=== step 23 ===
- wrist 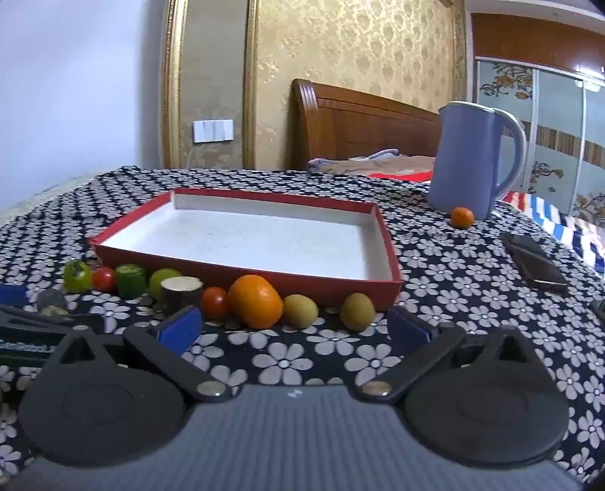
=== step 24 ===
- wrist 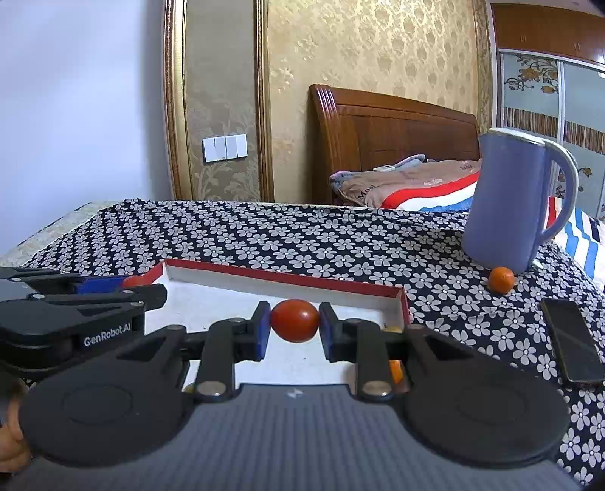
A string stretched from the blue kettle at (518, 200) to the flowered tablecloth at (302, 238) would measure 38.3 cm.
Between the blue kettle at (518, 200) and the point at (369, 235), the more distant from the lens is the point at (369, 235).
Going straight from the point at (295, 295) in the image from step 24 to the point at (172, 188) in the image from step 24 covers 82.6 cm.
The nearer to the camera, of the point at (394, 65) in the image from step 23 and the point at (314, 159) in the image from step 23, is the point at (314, 159) in the image from step 23.
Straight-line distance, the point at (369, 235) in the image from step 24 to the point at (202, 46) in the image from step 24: 91.5 cm.
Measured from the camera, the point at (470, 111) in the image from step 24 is 196.5 cm away.
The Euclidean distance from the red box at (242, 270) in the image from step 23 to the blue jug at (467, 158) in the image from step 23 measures 48.0 cm.
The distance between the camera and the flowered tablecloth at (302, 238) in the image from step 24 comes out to 50.2 cm.
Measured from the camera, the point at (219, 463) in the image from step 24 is 3.5 cm away.
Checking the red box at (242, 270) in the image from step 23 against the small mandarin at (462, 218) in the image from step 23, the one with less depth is the red box.
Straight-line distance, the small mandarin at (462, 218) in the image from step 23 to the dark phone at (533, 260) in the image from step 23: 15.2 cm.
